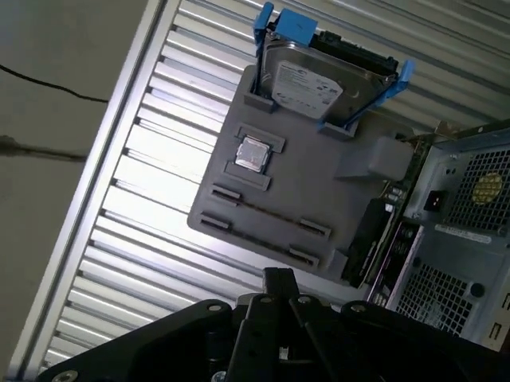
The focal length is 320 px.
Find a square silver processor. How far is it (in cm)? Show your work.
Position in the image: (252, 155)
Edge pixels: (238, 148), (266, 159)
Span in the image = √((266 − 238)² + (159 − 148)²) = 30 px
Real span ≈ 3.3 cm
Distance from the camera = focal length × real span ÷ span in the image = 320 × 3.3 ÷ 30 = 35.2 cm
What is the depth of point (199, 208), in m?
0.369
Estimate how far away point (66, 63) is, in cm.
107.0
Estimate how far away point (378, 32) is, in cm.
37.5
